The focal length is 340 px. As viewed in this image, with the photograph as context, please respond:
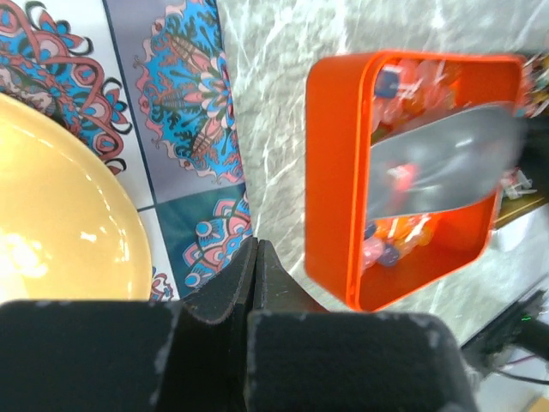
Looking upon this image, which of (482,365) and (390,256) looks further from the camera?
(482,365)

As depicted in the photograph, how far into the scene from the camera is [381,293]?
27.9 cm

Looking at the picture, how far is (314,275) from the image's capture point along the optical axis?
27.6 cm

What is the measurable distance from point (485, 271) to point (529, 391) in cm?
57.4

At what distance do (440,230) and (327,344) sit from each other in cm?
37.5

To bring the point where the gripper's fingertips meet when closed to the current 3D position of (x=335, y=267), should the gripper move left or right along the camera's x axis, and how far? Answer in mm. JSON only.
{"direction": "right", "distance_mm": 52}

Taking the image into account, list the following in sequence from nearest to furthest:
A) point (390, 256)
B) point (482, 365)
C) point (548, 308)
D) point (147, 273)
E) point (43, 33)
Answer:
point (43, 33), point (147, 273), point (390, 256), point (482, 365), point (548, 308)

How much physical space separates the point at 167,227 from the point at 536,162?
268mm

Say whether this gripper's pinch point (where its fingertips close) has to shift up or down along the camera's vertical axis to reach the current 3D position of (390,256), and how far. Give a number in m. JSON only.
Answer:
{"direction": "down", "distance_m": 0.028}

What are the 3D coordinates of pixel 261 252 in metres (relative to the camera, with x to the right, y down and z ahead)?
(-0.004, 0.016, 0.123)

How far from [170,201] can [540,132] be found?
0.899 ft

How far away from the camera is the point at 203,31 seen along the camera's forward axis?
0.182 m

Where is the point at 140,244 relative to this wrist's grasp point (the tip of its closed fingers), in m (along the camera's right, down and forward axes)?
(-0.070, 0.003, 0.042)

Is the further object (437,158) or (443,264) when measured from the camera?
(443,264)

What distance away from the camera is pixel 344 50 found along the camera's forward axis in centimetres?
24.3

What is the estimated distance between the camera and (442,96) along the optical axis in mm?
304

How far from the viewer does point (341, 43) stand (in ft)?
0.790

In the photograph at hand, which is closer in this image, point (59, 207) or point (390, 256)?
point (59, 207)

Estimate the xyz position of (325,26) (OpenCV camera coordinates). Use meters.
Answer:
(0.036, -0.125, 0.229)

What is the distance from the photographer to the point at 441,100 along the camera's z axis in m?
0.305

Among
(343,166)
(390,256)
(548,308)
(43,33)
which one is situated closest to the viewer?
(43,33)

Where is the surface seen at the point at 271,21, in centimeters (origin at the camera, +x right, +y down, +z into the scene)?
(-0.1, -11.7, 20.8)

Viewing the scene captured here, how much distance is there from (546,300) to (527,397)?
333mm

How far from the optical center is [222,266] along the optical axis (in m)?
0.234

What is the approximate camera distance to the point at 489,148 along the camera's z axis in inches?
9.45

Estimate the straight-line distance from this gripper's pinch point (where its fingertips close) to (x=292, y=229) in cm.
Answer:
11.9

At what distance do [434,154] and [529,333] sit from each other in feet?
1.764
